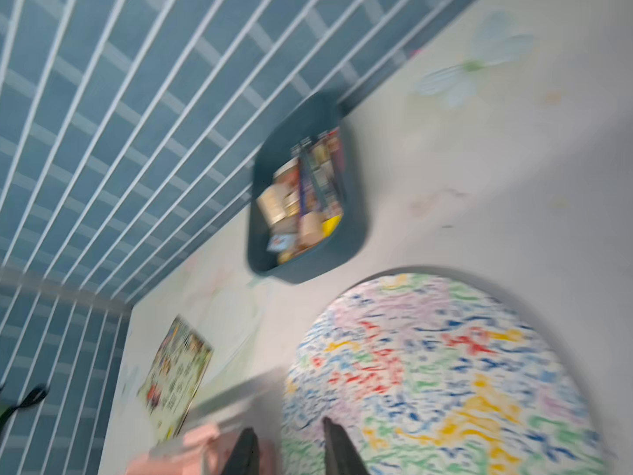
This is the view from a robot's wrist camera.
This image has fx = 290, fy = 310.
Which direction along each gripper axis, and how far, to get the fingertips on the blue bin @ <317, 117>? Roughly is fine. 4 cm to the right, 8 cm up and 43 cm forward
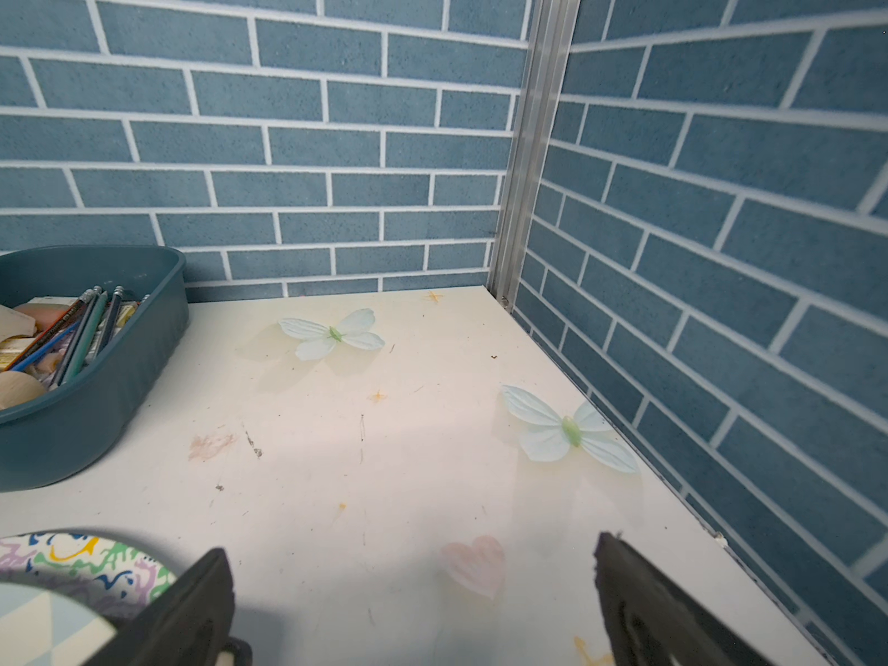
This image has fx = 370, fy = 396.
Which direction along each gripper axis, and how far, to get the fingertips on the plate @ <88, 567>? Roughly is fine. 17 cm to the left, 9 cm down and 6 cm forward
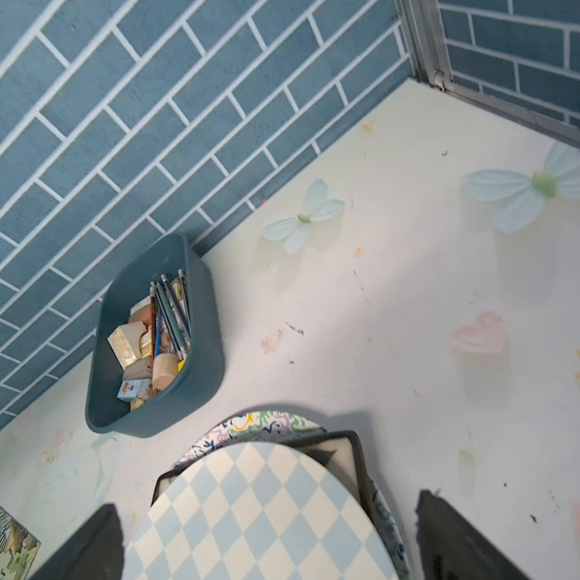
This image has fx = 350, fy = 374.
Which direction along each gripper axis, and how far, to get the fingertips on the plate @ <255, 539>? Roughly is fine. 1 cm to the left, 18 cm down and 11 cm forward
